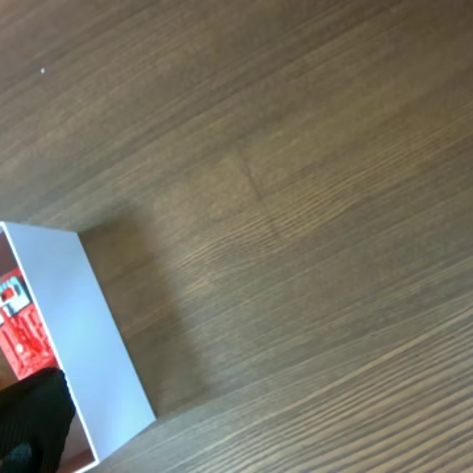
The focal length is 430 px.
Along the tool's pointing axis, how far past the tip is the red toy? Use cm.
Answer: 20.6 centimeters.
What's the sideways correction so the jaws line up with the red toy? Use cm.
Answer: Left by 21.2 centimeters.
